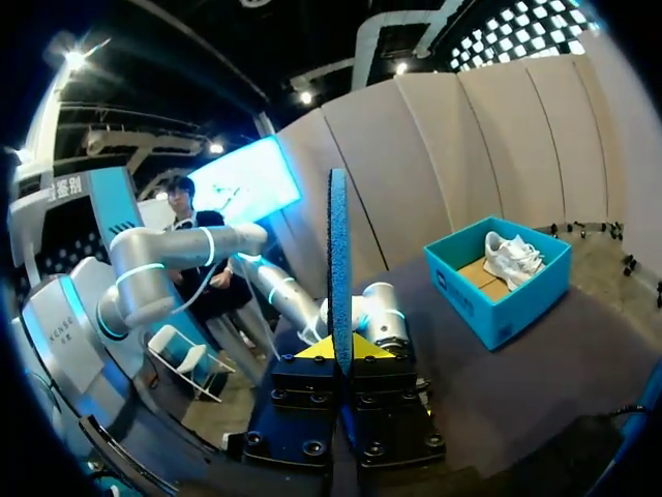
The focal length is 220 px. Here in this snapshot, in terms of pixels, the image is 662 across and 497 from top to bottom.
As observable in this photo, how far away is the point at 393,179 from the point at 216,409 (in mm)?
2614

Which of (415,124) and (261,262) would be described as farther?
(415,124)

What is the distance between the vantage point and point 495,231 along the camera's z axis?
63.4 centimetres

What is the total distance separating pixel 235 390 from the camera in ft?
5.135

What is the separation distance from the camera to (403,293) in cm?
74.5

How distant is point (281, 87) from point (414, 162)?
3.964m

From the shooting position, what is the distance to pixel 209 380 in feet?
5.367

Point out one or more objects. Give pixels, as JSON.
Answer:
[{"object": "insole", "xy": [339, 259]}]

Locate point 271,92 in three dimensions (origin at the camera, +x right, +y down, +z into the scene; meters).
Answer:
(-1.611, -3.499, 3.547)

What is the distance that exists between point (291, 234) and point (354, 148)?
0.986 m

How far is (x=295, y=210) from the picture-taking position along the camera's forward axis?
6.423 ft

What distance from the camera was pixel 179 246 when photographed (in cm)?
39.9

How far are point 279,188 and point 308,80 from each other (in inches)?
152.08

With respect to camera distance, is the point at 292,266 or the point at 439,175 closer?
the point at 439,175

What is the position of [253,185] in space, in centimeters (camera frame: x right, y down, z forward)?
(-76.8, -57.4, 164.0)

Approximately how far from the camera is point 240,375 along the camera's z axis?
5.822ft

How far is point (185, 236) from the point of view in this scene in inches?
16.64

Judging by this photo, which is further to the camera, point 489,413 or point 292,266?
point 292,266
